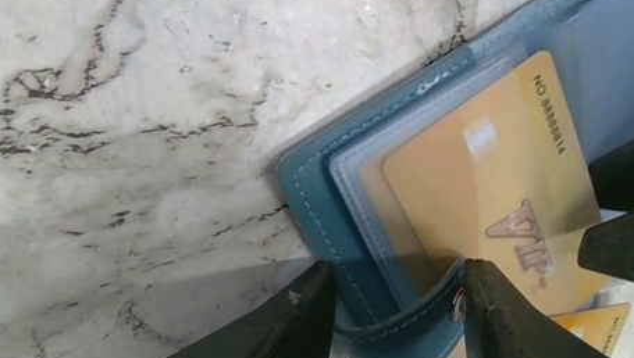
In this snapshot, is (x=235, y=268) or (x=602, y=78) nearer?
(x=235, y=268)

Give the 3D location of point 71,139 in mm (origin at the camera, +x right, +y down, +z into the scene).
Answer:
(-45, -7, 123)

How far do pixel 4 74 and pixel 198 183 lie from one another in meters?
0.04

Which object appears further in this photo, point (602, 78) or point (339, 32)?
point (602, 78)

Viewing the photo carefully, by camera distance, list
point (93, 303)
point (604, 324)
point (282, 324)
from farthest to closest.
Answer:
point (604, 324) → point (93, 303) → point (282, 324)

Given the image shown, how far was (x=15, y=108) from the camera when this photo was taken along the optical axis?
11.8 cm

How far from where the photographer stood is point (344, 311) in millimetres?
155

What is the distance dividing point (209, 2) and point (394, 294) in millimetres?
81

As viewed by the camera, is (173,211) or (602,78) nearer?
(173,211)

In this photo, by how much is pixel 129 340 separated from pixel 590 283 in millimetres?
134

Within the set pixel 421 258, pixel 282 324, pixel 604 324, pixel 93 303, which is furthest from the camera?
pixel 604 324

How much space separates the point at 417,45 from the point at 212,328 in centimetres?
8.3

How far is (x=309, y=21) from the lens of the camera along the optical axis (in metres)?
0.14

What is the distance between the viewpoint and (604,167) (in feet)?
0.54

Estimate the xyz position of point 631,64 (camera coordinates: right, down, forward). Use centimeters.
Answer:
(9.6, -3.6, 17.1)

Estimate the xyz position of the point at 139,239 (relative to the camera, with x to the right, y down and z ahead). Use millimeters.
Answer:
(-36, 13, 133)

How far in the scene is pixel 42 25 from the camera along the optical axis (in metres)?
0.12

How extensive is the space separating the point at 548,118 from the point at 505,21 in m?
0.03

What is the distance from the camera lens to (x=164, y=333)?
14.0 centimetres

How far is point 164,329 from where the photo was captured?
14.0 centimetres

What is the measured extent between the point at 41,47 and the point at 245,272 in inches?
2.41

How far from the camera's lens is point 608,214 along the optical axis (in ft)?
0.57

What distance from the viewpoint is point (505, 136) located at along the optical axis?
15.1 centimetres
